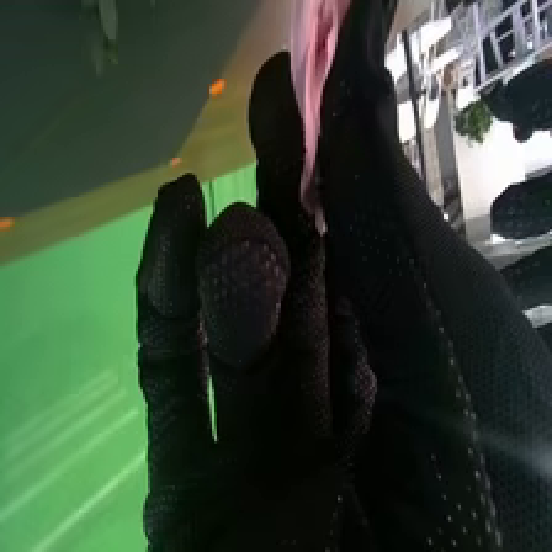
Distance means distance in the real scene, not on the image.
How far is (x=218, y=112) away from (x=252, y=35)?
90 mm

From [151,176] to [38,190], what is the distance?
0.379 ft

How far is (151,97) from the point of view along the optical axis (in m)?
0.205

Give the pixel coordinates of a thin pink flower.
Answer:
(319, 80)

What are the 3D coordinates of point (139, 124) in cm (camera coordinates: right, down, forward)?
(-11.5, -7.0, 22.9)

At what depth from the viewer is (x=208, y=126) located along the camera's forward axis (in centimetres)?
30.0

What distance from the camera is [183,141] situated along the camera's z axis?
0.301 m

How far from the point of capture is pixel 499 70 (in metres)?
2.283

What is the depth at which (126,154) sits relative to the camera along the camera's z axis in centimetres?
25.8

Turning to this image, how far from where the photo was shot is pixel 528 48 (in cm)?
216.5

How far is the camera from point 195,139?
312mm

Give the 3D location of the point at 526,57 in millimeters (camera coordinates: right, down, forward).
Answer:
(1953, -960, 2183)

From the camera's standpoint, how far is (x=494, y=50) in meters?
2.281
